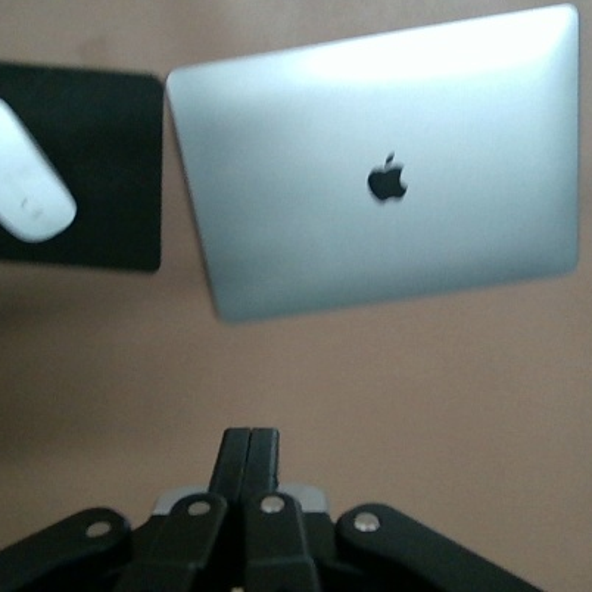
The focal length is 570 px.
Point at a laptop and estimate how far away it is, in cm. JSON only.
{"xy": [392, 165], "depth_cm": 44.4}
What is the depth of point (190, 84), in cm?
42.3
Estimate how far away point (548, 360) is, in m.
0.507
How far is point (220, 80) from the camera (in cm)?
42.2
